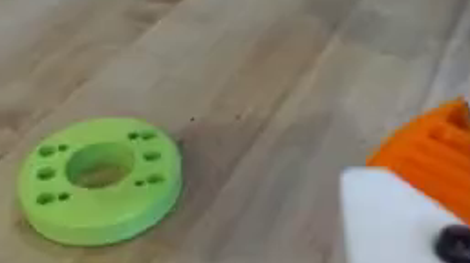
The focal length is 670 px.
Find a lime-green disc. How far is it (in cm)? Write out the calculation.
Location: (99, 181)
Edges: (19, 182), (180, 182)
Apparent size = 180 - 19 = 161 px
True size ≈ 8.8 cm
Distance = focal length · true size / apparent size = 670 · 8.8 / 161 = 36.6 cm
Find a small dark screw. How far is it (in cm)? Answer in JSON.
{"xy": [458, 241], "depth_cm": 11.3}
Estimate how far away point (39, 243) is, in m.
0.360
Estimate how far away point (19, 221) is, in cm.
37.2
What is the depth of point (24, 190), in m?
0.364
